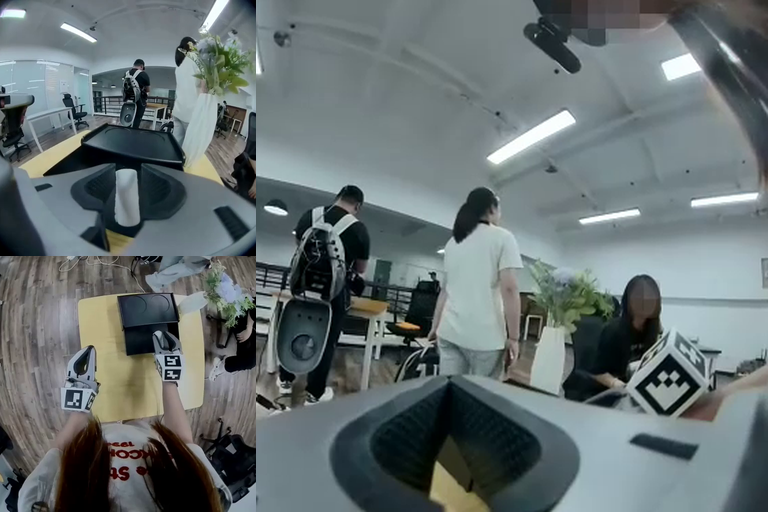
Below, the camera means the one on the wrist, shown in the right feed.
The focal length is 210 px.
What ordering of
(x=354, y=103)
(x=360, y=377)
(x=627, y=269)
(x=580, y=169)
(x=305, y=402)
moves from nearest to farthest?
(x=305, y=402), (x=360, y=377), (x=354, y=103), (x=580, y=169), (x=627, y=269)

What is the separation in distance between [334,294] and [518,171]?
3.617 m

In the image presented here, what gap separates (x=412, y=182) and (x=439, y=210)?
66.7 centimetres

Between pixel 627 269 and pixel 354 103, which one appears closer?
pixel 354 103

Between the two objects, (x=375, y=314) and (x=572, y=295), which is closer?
(x=572, y=295)

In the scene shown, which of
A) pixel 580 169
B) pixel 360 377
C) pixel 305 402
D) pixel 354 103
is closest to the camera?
pixel 305 402

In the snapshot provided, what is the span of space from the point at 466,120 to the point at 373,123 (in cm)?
151.5

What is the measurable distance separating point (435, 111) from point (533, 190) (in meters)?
2.541

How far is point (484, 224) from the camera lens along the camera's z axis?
100.2cm

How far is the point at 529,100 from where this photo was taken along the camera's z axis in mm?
2563

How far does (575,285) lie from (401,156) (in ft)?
11.489

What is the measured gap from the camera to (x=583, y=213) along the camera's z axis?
5031 mm

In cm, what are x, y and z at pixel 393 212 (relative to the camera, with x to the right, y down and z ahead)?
(-175.3, -71.4, 274.6)

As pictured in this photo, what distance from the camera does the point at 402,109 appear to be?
252.6 cm

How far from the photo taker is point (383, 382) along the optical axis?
143.3 cm

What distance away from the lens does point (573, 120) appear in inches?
76.97

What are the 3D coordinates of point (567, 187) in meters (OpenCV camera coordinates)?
(1.179, -1.390, 4.338)

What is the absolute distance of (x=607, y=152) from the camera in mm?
3304

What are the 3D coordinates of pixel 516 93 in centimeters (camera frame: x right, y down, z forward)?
(18.5, -214.7, 246.9)

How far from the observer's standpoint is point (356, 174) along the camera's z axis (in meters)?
2.317

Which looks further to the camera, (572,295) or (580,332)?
(580,332)

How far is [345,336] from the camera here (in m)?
2.100

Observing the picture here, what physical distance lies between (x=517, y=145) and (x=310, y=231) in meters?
2.259
